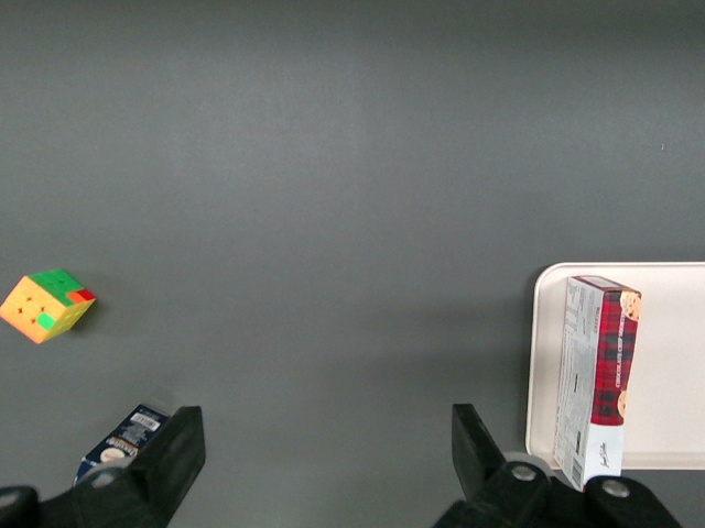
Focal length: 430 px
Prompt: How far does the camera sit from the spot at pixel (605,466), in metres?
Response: Depth: 0.454 metres.

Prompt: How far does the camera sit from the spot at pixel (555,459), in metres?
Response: Depth: 0.542 metres.

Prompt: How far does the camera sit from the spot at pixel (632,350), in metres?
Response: Depth: 0.435 metres.

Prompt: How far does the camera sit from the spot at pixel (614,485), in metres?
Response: Depth: 0.094 metres.

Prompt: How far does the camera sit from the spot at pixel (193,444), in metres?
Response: Depth: 0.140 metres.

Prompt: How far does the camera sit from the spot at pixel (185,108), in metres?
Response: Depth: 0.493 metres.

